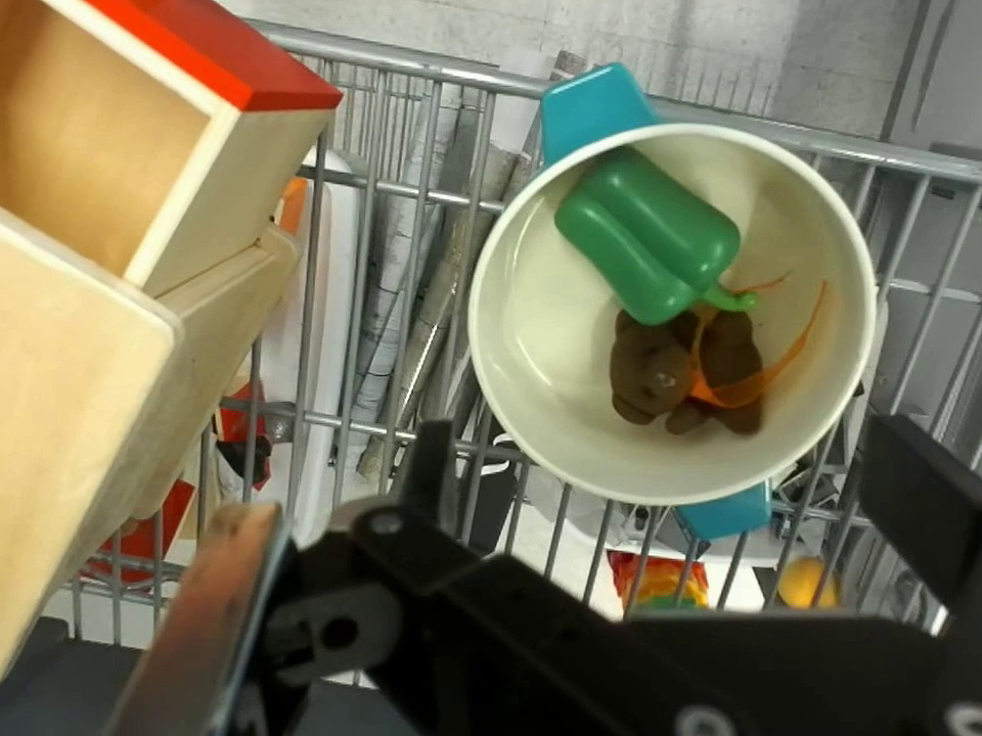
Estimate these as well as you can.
Find the true width of the green pepper. Measure in centimeters.
4 cm.
How far does the green pepper near (654, 236) sit from the white bowl near (544, 305) in centimeters?
4 cm.
